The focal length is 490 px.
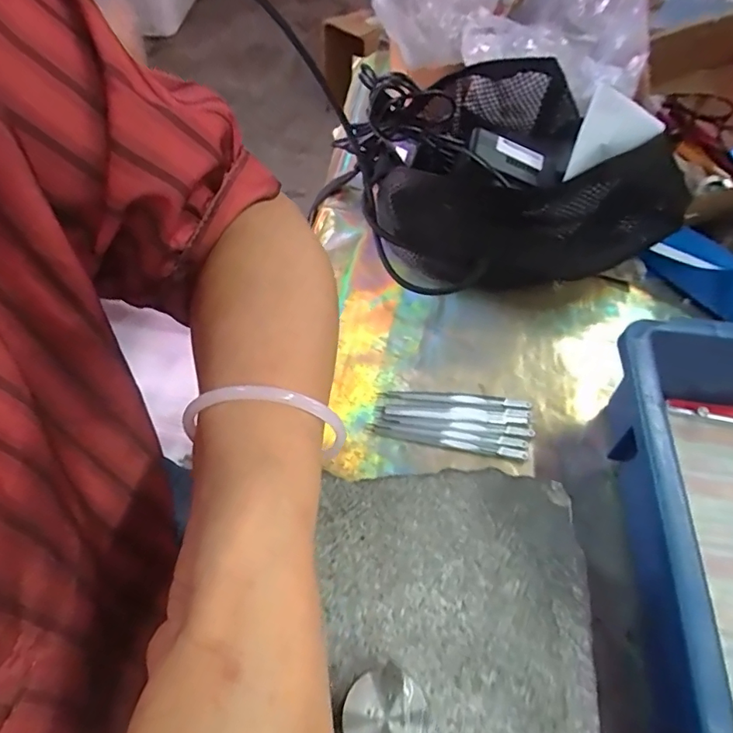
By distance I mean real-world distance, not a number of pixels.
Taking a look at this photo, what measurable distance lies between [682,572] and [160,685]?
219mm

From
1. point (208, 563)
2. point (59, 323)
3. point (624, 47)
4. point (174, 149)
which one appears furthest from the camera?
point (624, 47)

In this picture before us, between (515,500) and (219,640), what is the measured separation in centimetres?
17.8

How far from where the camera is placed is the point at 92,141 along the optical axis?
196 millimetres

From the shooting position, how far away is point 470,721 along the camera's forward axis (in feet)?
0.67

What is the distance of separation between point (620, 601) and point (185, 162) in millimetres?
316

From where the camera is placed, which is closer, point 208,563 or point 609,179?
point 208,563

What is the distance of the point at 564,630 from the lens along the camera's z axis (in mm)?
224

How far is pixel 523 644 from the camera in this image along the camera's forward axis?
0.22 metres

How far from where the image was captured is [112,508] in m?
0.29

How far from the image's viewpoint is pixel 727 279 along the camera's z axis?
379 mm

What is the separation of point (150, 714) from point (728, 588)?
31.0 centimetres

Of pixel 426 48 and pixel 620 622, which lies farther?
pixel 426 48

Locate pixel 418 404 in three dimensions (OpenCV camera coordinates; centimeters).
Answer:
(3.7, 2.7, 35.2)

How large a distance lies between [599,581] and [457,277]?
24.4 centimetres

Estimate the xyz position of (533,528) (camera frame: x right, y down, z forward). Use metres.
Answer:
(0.084, 0.082, 0.250)

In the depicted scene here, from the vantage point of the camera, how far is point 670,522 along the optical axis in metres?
0.23

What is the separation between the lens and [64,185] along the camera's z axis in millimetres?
200

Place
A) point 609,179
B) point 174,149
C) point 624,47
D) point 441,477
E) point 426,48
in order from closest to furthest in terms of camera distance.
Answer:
1. point 174,149
2. point 441,477
3. point 609,179
4. point 624,47
5. point 426,48

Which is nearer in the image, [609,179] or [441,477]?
[441,477]

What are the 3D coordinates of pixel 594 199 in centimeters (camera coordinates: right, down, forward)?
(16.7, -12.2, 36.2)

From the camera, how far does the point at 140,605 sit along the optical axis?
32.7 centimetres

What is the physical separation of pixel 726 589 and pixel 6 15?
1.403 ft
